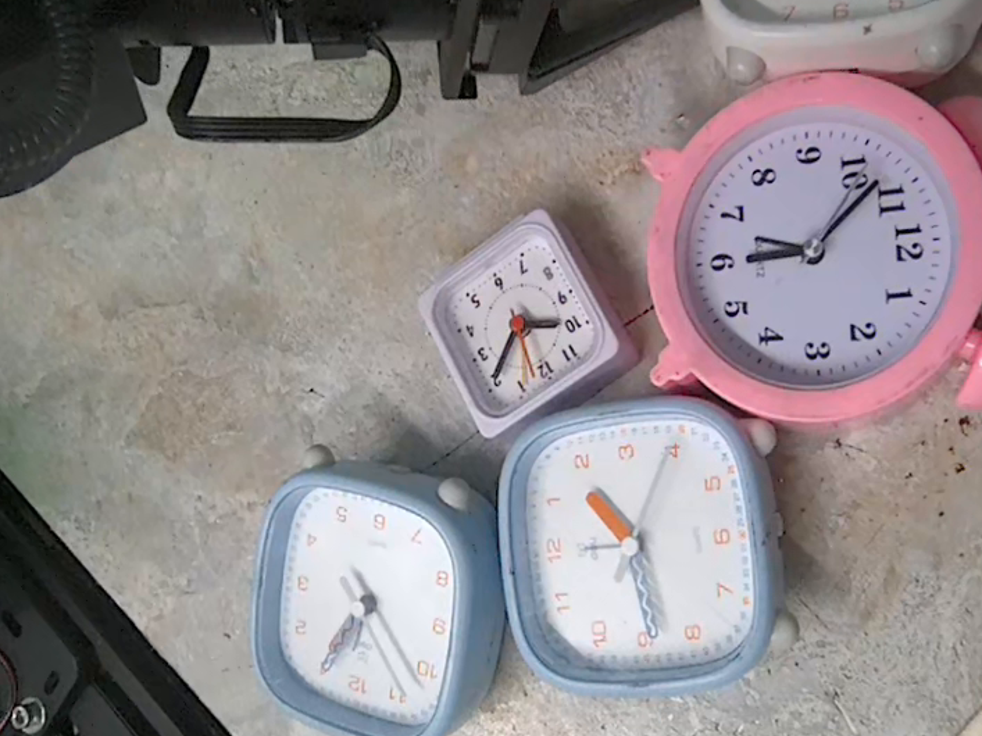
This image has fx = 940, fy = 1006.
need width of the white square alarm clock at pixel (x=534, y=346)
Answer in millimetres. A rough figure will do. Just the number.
64

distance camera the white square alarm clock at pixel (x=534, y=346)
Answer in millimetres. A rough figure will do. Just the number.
352

